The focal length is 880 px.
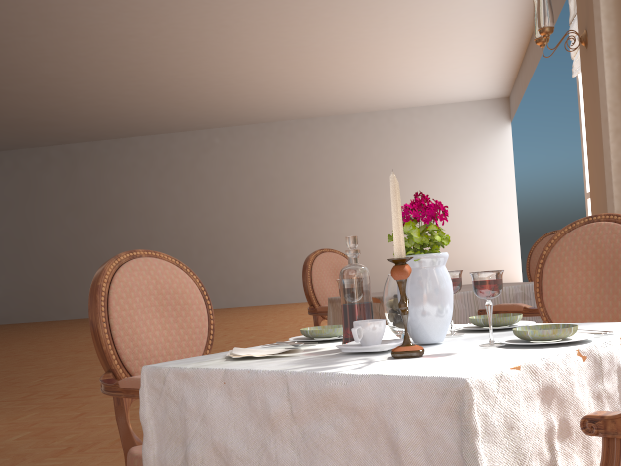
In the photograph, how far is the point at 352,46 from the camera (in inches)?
520

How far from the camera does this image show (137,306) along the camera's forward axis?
233 centimetres

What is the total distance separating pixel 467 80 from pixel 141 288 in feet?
49.0

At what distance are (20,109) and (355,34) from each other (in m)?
6.77

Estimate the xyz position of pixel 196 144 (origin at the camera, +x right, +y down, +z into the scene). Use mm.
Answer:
(-2547, -1962, 19819)

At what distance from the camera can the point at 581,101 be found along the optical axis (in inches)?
333

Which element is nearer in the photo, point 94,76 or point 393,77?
point 94,76

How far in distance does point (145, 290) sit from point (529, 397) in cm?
128

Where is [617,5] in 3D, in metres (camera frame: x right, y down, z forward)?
(1.55, -1.15, 4.54)

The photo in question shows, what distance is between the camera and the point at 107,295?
229 centimetres

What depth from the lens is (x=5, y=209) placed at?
20.5 metres

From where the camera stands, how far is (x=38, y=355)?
35.0 feet

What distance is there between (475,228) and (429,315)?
1743 centimetres

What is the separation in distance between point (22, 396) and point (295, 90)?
1042 cm

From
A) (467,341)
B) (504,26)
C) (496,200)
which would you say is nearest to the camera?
(467,341)

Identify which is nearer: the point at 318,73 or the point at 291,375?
the point at 291,375

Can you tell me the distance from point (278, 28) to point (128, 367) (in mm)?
10111

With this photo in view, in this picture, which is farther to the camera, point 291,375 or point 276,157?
point 276,157

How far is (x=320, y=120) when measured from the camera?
19.4m

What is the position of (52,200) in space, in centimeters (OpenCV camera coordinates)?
(-593, -74, 2034)

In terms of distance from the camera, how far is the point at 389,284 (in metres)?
1.83

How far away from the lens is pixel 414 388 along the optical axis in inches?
51.2

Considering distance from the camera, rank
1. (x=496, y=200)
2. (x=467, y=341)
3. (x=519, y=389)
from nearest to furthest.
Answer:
1. (x=519, y=389)
2. (x=467, y=341)
3. (x=496, y=200)
